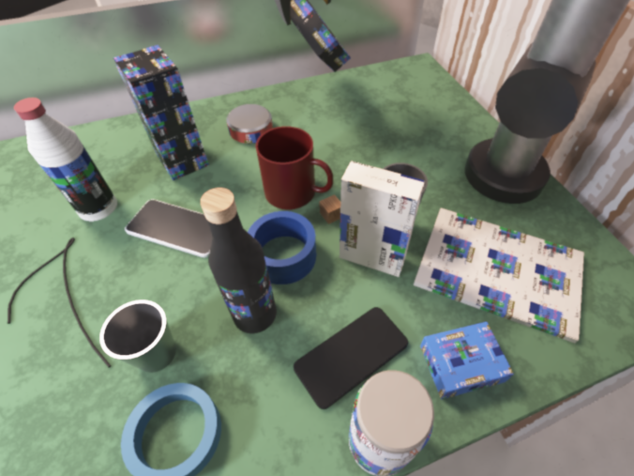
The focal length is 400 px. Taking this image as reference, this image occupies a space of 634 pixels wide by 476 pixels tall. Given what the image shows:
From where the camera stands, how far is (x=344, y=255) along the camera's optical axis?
60.1 centimetres

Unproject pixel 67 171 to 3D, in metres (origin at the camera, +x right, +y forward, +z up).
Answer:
(-0.350, 0.587, 0.094)

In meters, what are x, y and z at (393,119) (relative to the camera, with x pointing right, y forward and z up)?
(0.157, 0.809, 0.240)

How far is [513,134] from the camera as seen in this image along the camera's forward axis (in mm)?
598

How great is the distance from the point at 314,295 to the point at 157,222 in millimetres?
283

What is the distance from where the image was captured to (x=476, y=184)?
0.674 metres

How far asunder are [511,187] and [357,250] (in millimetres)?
285

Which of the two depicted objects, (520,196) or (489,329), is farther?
(520,196)

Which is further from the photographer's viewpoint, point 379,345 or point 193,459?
point 379,345

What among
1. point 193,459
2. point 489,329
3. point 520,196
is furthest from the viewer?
point 520,196

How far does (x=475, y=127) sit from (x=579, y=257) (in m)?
0.332

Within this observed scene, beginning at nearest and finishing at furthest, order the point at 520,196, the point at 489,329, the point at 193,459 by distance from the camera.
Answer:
the point at 193,459
the point at 489,329
the point at 520,196

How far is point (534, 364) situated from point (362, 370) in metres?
0.221

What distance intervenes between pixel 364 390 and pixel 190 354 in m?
0.265

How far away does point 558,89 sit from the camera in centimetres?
50.1

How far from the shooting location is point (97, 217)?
66.6 cm

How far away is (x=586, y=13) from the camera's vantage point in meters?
0.445

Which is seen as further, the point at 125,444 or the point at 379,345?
the point at 379,345

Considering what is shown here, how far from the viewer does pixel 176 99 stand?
0.621 meters

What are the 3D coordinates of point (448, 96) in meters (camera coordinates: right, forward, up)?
(0.287, 0.854, 0.306)

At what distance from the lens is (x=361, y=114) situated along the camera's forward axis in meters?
0.823

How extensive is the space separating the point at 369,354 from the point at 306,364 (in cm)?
8.1

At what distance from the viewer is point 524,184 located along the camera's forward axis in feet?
2.115
